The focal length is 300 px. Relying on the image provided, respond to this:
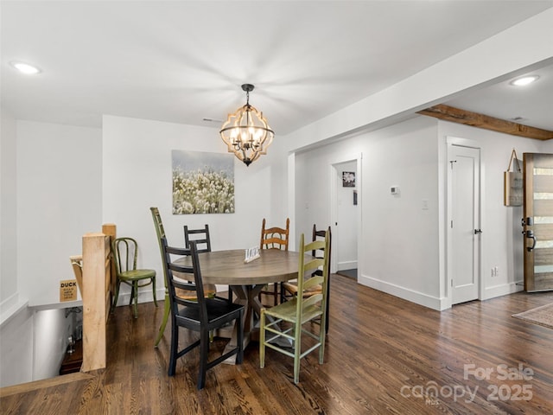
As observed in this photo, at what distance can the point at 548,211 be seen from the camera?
4.53 metres

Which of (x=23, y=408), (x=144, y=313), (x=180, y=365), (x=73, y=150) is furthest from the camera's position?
(x=73, y=150)

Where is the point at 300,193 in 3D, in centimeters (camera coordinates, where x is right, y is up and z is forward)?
(47, 28, 591)

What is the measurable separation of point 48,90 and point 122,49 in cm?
140

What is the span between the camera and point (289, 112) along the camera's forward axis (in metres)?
3.72

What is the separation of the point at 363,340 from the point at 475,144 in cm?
301

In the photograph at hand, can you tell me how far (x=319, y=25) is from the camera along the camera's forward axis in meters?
1.94

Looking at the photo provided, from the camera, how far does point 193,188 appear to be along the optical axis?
429cm

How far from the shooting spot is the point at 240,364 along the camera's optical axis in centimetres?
239

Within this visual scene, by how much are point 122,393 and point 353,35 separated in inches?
116

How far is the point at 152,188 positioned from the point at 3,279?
2025 mm

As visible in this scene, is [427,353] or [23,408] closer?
[23,408]

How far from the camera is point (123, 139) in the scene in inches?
155

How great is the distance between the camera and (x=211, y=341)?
2822mm

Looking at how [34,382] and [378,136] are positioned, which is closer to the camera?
[34,382]

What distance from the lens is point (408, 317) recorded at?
3365 mm

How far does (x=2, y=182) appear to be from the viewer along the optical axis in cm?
363

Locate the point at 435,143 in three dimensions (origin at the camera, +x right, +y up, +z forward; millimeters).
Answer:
(1953, 788, 3631)

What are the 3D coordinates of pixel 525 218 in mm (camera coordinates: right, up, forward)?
(3666, -159, 4359)

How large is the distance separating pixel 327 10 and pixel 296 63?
2.14 ft

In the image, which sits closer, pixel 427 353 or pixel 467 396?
pixel 467 396

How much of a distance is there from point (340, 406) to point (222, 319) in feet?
3.19

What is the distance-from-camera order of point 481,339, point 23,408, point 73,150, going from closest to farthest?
point 23,408 < point 481,339 < point 73,150
